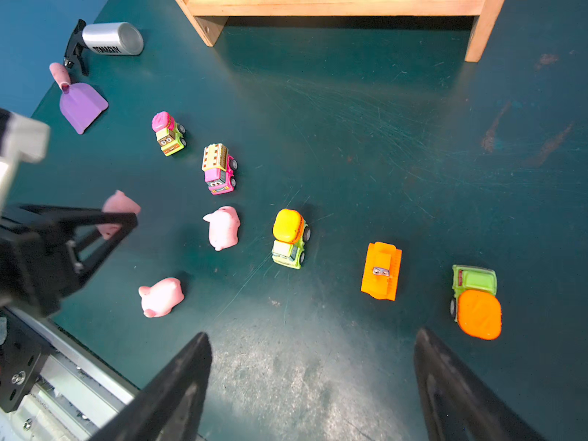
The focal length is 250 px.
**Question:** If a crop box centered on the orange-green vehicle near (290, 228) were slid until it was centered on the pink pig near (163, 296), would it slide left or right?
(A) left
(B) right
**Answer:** A

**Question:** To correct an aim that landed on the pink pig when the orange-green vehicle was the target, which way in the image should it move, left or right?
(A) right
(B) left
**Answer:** A

